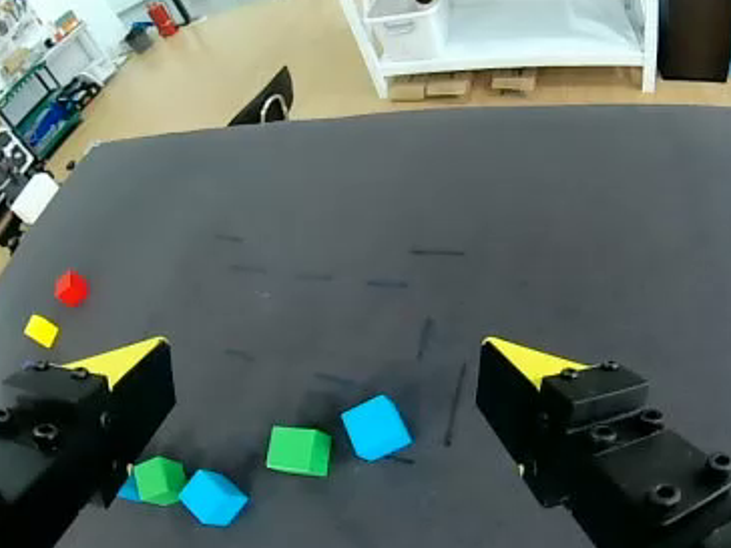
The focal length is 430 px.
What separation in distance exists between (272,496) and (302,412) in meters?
0.07

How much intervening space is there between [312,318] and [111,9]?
5.51 metres

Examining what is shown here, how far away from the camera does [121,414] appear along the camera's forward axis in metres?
0.08

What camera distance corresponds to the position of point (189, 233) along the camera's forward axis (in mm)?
454

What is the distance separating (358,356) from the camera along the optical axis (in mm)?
310

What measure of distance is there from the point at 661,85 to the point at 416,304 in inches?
63.88

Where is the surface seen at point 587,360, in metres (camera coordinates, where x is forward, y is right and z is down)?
(0.249, 0.145, 0.062)

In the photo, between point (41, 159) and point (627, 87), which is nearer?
point (627, 87)

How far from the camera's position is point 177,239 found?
0.46 m

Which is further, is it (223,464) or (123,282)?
(123,282)

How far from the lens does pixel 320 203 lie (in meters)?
0.41

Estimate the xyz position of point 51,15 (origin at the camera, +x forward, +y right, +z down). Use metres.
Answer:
(3.066, -3.506, -2.700)

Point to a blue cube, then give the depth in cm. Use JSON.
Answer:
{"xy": [376, 426], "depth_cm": 24.7}

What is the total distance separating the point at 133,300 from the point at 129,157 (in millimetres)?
338

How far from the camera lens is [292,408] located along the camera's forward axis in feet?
0.99

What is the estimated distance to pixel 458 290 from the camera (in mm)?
312

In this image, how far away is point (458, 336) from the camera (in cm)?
29.3

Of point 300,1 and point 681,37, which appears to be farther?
point 300,1
